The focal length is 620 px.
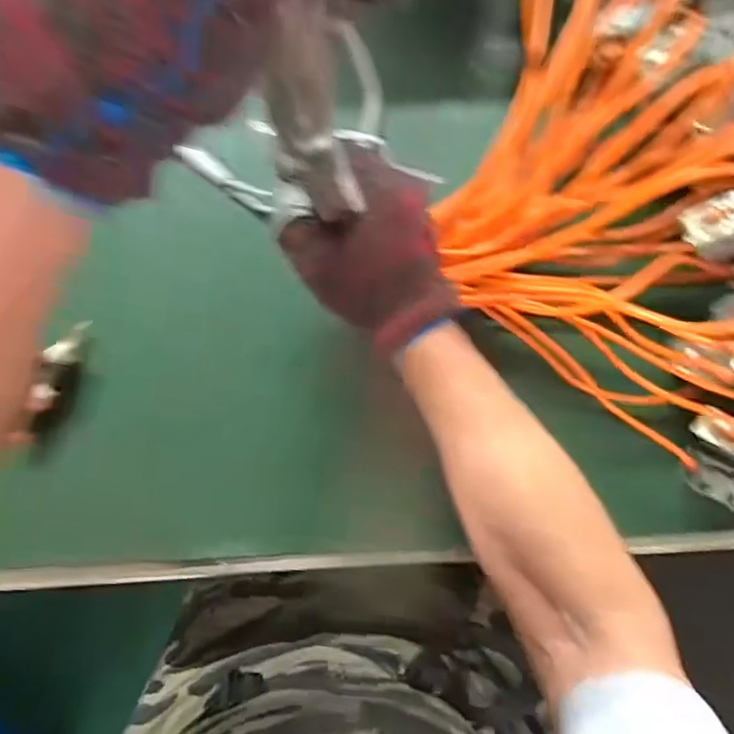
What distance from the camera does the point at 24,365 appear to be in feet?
0.840

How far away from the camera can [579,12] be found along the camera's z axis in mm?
409

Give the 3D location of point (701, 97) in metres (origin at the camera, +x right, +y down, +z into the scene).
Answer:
(0.211, -0.167, 0.371)

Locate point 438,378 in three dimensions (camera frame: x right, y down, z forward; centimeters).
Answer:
(4.7, 0.8, 37.4)

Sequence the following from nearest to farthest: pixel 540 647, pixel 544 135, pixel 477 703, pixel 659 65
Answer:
pixel 540 647 → pixel 659 65 → pixel 544 135 → pixel 477 703

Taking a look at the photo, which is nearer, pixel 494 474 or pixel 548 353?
pixel 494 474

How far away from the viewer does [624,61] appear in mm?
390

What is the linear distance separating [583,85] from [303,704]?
43.6 centimetres

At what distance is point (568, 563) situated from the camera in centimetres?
32.3

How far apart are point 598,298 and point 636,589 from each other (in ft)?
0.584

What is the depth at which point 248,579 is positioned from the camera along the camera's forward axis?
55.9cm

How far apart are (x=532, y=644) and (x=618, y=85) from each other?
1.147ft

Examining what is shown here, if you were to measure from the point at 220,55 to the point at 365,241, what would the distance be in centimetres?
19.5

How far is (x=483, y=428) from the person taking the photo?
36.2 cm

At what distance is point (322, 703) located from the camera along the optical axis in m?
0.378

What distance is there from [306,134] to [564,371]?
251 millimetres

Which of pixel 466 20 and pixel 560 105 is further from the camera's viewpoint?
pixel 466 20

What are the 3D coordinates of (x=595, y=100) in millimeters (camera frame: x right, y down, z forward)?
(154, -175, 400)

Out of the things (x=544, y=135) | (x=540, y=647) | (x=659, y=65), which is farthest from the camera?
(x=544, y=135)

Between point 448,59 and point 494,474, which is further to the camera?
point 448,59

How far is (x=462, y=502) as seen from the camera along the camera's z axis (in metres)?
0.360

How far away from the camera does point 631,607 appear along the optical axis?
1.003 ft

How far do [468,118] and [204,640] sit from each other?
0.467 metres
